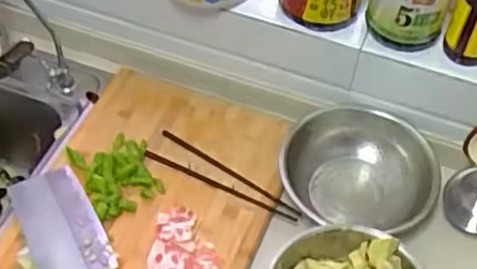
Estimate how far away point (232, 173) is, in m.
0.982
